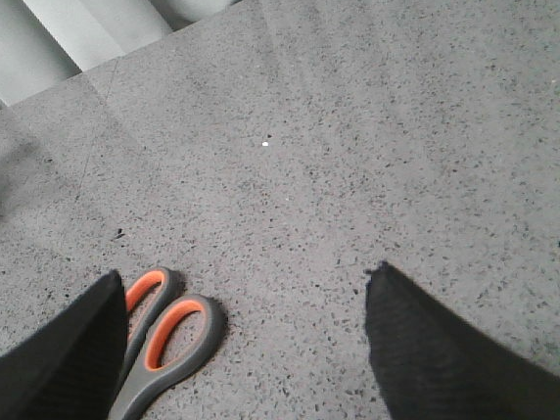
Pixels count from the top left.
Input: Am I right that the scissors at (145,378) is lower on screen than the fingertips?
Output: Yes
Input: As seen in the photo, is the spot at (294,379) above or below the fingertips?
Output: Below
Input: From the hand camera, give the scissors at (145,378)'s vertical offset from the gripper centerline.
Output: Down: 11.5 cm
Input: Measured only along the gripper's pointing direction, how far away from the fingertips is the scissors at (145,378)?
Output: Approximately 9.9 cm
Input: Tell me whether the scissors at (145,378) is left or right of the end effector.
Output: Left
